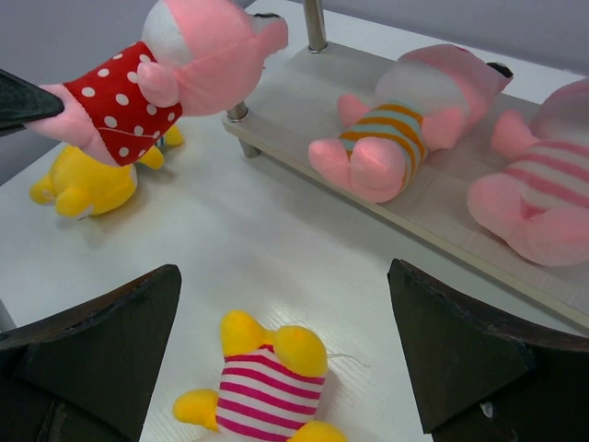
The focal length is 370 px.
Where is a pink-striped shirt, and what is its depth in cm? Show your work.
Pixel: (267, 401)
Opposite edges: (221, 383), (317, 405)
Size in the image = sqrt((317 - 221)^2 + (405 - 383)^2) = 98 px
Physical size ≈ 7.6 cm
Distance from the camera = focal length * physical size / size in the image = 370 * 7.6 / 98 = 28.7 cm
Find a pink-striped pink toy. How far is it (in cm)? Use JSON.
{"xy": [532, 204], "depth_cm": 24.9}
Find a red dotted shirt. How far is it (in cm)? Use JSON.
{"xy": [130, 123], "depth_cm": 26.0}
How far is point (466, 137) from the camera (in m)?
0.37
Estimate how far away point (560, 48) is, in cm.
47.8
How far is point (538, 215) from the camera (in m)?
0.24
